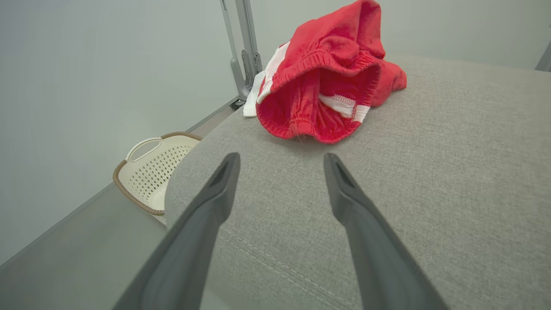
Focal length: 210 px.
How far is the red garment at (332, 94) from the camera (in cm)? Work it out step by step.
True size ~ 13.4 cm
Endpoints: (303, 24), (349, 134)
Size in the image = sqrt((349 - 303)**2 + (134 - 24)**2) = 119 px
Depth = focal length * true size / size in the image = 210 * 13.4 / 119 = 23.6 cm
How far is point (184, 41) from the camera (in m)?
0.691
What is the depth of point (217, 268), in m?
0.199
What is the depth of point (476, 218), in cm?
15.9
